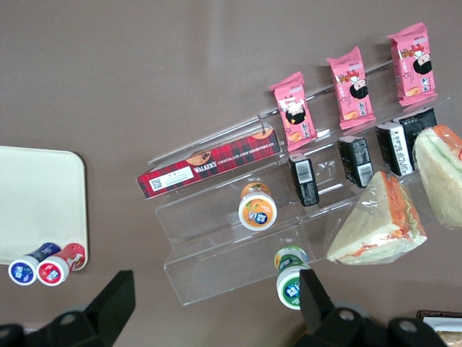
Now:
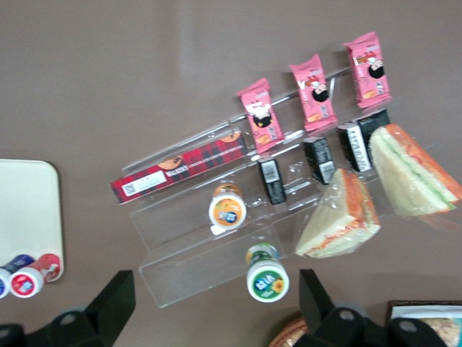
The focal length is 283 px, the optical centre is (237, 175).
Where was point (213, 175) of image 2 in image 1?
[241, 172]
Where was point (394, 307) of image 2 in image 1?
[424, 318]
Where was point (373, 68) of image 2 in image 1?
[420, 63]
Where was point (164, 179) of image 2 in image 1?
[191, 175]
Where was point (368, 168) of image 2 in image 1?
[410, 171]
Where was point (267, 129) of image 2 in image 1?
[300, 126]
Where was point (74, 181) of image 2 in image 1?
[101, 173]
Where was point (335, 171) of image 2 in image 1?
[373, 174]
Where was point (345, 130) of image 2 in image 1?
[387, 130]
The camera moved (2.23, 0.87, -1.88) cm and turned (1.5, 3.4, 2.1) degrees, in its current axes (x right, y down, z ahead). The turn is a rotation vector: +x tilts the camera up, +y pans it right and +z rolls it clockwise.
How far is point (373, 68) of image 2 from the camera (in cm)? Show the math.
In image 1: (420, 63)
Lens distortion: small
Without the rotation = (420, 63) rotated by (-1.5, -3.4, -2.1) degrees = (392, 69)
Shift in x = 392 − 373 = 19 px
Pixels from centre = 392 − 237 = 155 px
Depth = (focal length × move right − pixels from centre × move ahead) ÷ shift = (283 × 2.23 − 155 × (-1.88)) ÷ 19 = (631.09 − (-291.4)) ÷ 19 = 922.49 ÷ 19 = 48.6 cm
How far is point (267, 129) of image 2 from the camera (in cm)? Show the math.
In image 1: (300, 126)
Lens distortion: small
Without the rotation = (300, 126) rotated by (-1.5, -3.4, -2.1) degrees = (281, 132)
Shift in x = 281 − 267 = 14 px
Pixels from centre = 281 − 237 = 44 px
Depth = (focal length × move right − pixels from centre × move ahead) ÷ shift = (283 × 2.23 − 44 × (-1.88)) ÷ 14 = (631.09 − (-82.72)) ÷ 14 = 713.81 ÷ 14 = 51.0 cm
